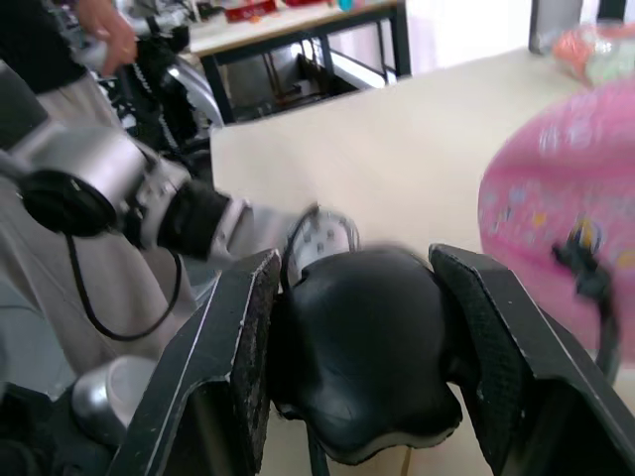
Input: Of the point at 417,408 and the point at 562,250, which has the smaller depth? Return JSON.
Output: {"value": "point at 417,408"}
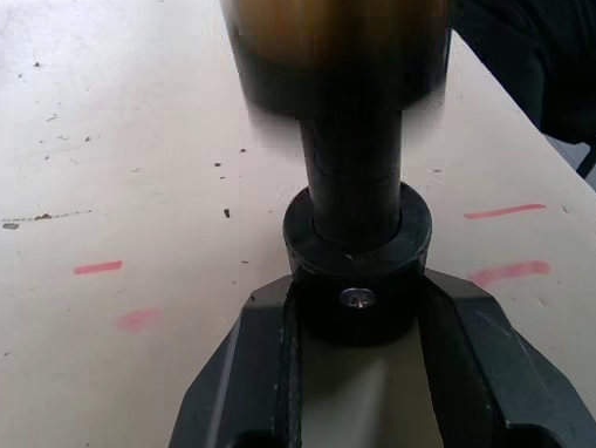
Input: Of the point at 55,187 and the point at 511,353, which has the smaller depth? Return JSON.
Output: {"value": "point at 511,353"}
